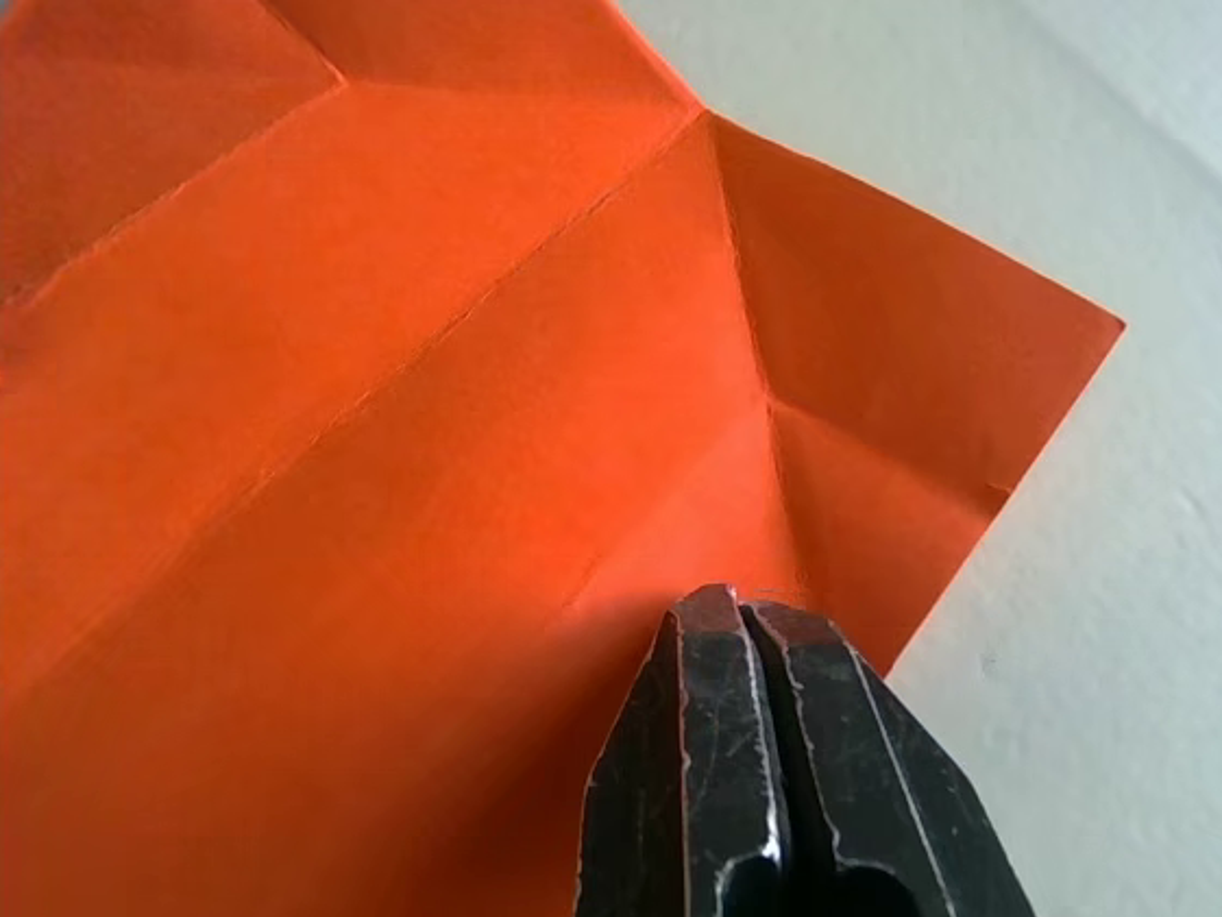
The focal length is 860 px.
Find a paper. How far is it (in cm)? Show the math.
Location: (425, 347)
Edges: (3, 521), (987, 521)
Size in pixels = 987 - 3 = 984 px
True size: about 11.9 cm
Distance = focal length * true size / size in pixels = 860 * 11.9 / 984 = 10.4 cm
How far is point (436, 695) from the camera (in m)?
0.10
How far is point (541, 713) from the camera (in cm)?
9.9
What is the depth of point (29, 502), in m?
0.10
